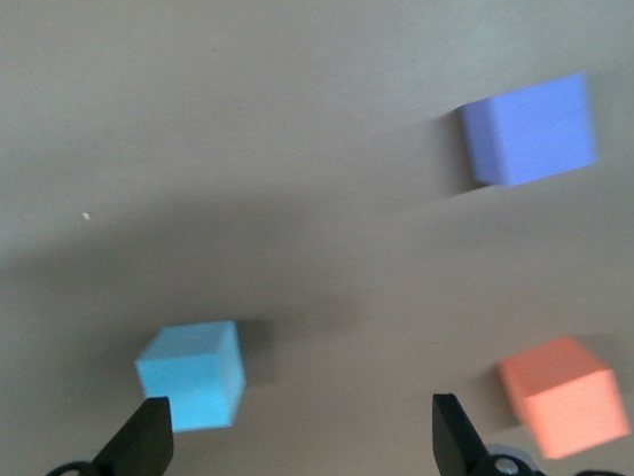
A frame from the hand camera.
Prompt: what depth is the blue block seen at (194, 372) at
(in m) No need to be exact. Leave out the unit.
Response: 0.32

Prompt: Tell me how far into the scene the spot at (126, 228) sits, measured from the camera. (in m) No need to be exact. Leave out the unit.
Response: 0.36

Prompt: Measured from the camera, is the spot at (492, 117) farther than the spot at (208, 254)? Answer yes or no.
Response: no

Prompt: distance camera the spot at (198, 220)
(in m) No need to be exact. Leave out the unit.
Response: 0.36

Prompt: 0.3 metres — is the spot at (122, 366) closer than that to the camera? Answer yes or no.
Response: no

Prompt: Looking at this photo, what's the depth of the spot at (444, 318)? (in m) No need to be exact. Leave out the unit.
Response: 0.37

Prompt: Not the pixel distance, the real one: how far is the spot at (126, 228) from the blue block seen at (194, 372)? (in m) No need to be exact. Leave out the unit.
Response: 0.13

